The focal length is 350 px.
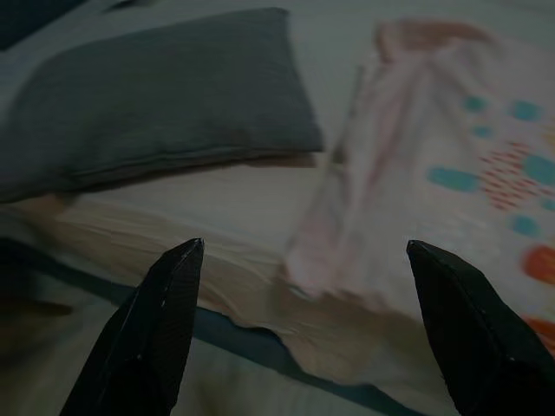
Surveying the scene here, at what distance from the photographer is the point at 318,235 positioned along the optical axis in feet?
1.052

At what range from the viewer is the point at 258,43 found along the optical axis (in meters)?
0.482

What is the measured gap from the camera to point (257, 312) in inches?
17.51

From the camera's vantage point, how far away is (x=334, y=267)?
298 mm

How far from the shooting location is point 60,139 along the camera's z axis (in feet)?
1.366

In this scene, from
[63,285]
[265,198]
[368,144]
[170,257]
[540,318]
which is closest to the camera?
[170,257]

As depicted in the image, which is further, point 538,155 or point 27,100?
point 27,100

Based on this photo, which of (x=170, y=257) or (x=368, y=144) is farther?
(x=368, y=144)

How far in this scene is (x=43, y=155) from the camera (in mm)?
413

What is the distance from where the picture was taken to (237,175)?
17.71 inches

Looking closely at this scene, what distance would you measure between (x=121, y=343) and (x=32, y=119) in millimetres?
481

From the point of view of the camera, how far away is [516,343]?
67 millimetres

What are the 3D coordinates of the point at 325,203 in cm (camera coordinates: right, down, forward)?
(5.0, 0.0, 33.9)

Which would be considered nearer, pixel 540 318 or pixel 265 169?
pixel 540 318

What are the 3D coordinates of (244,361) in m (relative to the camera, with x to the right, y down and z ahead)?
(-0.067, 0.355, 0.778)

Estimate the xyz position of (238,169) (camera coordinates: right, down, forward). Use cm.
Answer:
(-4.6, -4.3, 45.5)

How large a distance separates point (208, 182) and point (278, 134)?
11.1cm

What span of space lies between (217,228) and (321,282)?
161 millimetres

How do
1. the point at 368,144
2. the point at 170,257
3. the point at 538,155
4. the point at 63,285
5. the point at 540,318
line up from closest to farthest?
the point at 170,257 < the point at 540,318 < the point at 538,155 < the point at 368,144 < the point at 63,285

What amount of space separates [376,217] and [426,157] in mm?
75

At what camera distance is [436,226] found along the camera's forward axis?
280mm

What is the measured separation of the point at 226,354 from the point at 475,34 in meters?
0.750

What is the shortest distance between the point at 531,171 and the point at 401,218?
0.115 meters
